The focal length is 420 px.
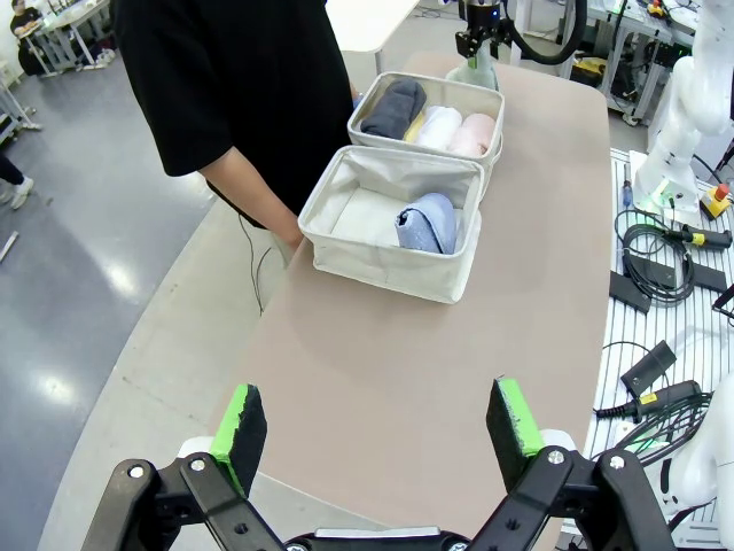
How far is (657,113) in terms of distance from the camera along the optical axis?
6.282 feet

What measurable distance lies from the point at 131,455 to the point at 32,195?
91.30 inches

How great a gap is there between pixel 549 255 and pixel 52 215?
9.765ft

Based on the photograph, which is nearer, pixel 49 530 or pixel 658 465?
pixel 658 465

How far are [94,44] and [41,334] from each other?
373.5 centimetres

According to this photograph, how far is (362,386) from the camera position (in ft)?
2.132

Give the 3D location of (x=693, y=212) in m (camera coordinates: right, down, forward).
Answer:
(0.911, -0.186, 0.895)

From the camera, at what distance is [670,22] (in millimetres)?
1425

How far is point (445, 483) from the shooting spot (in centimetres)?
56.0

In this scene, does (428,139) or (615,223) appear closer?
(428,139)

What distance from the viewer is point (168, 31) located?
0.498 meters

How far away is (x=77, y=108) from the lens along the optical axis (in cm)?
298.7

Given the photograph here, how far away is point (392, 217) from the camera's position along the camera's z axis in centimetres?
80.5

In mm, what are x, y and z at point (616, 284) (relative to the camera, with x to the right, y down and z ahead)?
(570, 10, 833)

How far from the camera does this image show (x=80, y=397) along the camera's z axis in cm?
160.4

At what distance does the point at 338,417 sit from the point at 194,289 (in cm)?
142.9

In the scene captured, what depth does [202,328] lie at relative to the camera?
5.649 feet

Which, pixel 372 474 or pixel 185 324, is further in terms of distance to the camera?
pixel 185 324

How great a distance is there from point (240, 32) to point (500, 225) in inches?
23.25

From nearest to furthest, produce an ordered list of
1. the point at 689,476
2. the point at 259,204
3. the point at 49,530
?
the point at 689,476
the point at 259,204
the point at 49,530

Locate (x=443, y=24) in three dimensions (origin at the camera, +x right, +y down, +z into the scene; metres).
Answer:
(0.635, -2.120, 2.970)

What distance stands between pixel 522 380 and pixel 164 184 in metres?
2.290

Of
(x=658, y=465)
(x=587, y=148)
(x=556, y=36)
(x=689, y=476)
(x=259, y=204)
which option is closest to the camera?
(x=689, y=476)
